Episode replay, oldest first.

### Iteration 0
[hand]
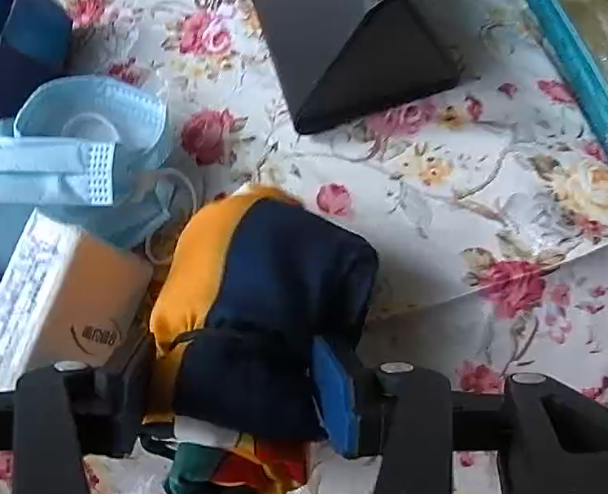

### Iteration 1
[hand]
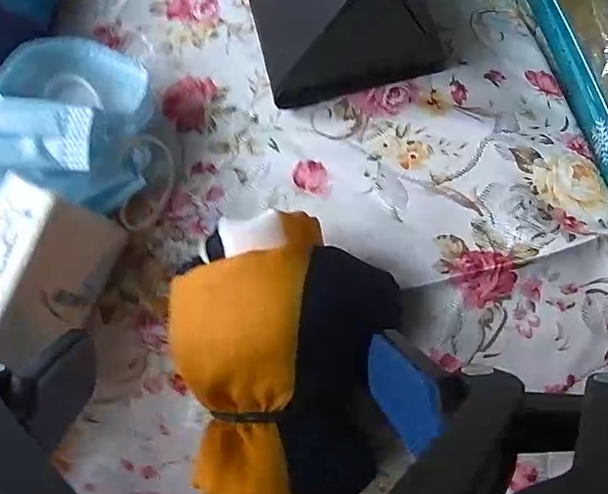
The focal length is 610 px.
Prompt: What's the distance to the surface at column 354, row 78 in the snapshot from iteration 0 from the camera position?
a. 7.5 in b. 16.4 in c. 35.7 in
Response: a

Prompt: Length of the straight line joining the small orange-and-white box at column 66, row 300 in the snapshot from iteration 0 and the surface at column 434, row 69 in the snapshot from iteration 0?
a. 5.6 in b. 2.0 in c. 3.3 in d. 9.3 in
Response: a

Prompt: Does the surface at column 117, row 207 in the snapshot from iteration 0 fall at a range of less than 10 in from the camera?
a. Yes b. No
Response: a

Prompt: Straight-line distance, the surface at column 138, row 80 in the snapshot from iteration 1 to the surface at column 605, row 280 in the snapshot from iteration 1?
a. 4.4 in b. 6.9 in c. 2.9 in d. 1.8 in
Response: b

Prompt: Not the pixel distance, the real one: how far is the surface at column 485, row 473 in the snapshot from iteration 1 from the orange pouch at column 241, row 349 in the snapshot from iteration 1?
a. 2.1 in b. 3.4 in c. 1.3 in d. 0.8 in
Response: b

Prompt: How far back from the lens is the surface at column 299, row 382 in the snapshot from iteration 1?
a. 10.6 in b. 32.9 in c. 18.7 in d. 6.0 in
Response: d

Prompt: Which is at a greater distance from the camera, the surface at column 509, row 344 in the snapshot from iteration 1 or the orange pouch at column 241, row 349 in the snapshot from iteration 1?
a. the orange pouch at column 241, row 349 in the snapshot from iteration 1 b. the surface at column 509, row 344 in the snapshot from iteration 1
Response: b

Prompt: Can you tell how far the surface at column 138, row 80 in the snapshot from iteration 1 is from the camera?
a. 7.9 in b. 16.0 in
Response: a

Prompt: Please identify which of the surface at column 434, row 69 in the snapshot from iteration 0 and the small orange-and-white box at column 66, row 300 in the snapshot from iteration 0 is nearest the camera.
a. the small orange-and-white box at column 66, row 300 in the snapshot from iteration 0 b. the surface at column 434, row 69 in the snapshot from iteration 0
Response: a

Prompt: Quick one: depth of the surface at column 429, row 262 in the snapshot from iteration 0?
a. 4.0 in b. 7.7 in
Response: b

